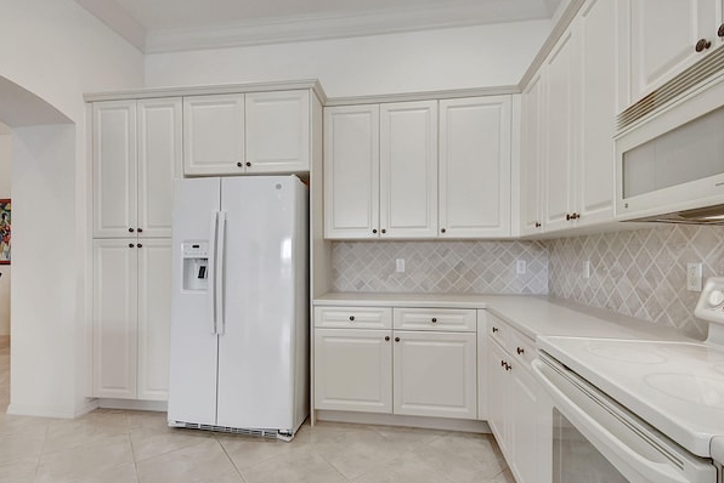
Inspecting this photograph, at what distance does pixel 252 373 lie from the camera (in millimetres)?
2572

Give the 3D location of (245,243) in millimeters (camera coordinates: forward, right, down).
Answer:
(2598, -761, 11)

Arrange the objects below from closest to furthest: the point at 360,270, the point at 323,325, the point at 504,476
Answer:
the point at 504,476 → the point at 323,325 → the point at 360,270

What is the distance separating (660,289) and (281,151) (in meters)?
2.35

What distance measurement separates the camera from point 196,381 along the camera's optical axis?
2643 mm

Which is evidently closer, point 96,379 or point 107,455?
point 107,455

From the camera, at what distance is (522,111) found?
2777mm

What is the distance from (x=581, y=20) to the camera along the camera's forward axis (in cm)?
182

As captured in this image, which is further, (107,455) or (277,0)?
(277,0)

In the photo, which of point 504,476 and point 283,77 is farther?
point 283,77

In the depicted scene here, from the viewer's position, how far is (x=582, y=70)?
1810 mm

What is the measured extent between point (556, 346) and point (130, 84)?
3850 millimetres

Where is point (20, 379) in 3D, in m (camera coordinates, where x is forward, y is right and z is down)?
(3.01, -2.57, 1.04)

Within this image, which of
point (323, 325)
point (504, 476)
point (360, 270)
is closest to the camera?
point (504, 476)

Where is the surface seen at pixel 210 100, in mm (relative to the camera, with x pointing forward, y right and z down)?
(2890, -1109, -1039)

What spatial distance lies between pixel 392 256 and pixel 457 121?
3.82ft

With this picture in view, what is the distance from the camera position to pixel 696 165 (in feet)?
3.41

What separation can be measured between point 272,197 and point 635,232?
2.06 meters

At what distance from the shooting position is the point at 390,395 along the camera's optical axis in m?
2.71

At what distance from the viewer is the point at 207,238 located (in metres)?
2.64

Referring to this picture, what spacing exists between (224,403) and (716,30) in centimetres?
291

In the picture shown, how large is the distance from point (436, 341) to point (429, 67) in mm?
2187

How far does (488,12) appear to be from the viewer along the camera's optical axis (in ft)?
10.1
